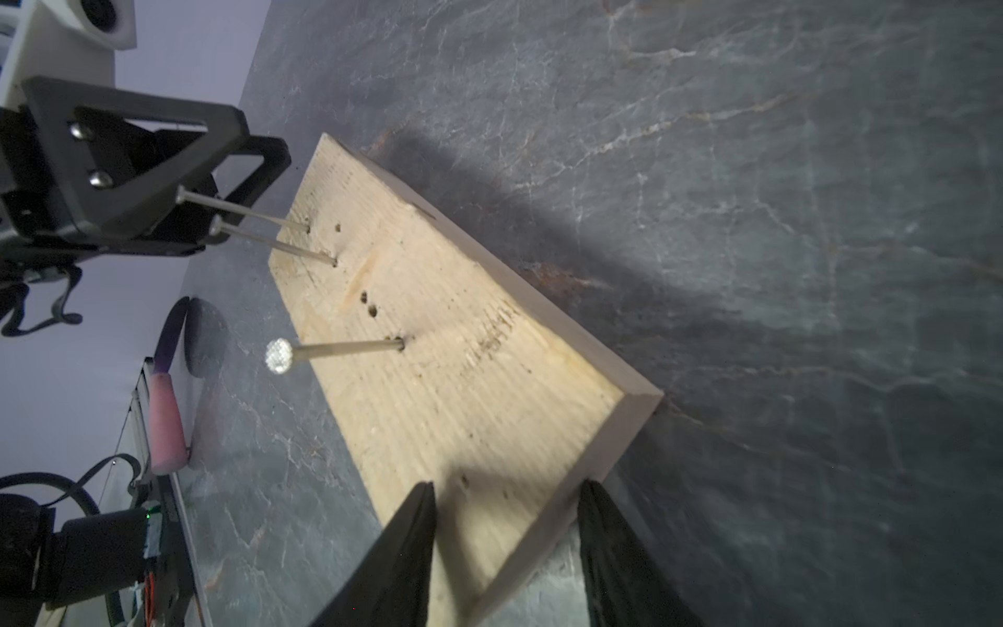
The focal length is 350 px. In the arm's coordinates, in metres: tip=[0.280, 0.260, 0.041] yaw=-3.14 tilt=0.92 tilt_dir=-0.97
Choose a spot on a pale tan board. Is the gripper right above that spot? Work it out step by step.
Pale tan board: at (506, 408)
Where the gripper would land: (506, 505)
Offset right in the picture ≈ 0.008 m
Offset up in the picture ≈ 0.024 m
Picture right, in the arm's axes = (cos(yaw), sin(yaw)) = (cos(-3.14), sin(-3.14)) = (-1.000, -0.002)
Picture up, in the arm's axes = (-sin(yaw), cos(yaw)) = (0.002, -1.000)
Move = offset right · picture right + offset up · picture up = 0.008 · (-1.000, -0.002) + 0.024 · (0.002, -1.000) = (-0.008, -0.024) m
New position = tip + move = (0.280, 0.260) + (-0.008, -0.024) = (0.272, 0.236) m
Distance to move = √((-0.008)² + (-0.024)²) = 0.025 m
Lined up (within 0.02 m)? 0.025 ≥ 0.02, so no
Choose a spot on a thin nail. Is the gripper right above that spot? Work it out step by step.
Thin nail: at (186, 197)
Where the gripper would land: (506, 505)
Offset right in the picture ≈ -0.139 m
Offset up in the picture ≈ 0.108 m
Picture right, in the arm's axes = (cos(yaw), sin(yaw)) = (cos(-3.14), sin(-3.14)) = (-1.000, -0.002)
Picture up, in the arm's axes = (-sin(yaw), cos(yaw)) = (0.002, -1.000)
Move = offset right · picture right + offset up · picture up = -0.139 · (-1.000, -0.002) + 0.108 · (0.002, -1.000) = (0.139, -0.108) m
New position = tip + move = (0.280, 0.260) + (0.139, -0.108) = (0.419, 0.152) m
Distance to move = √(0.139² + (-0.108)²) = 0.176 m
Lined up (within 0.02 m)? 0.176 ≥ 0.02, so no
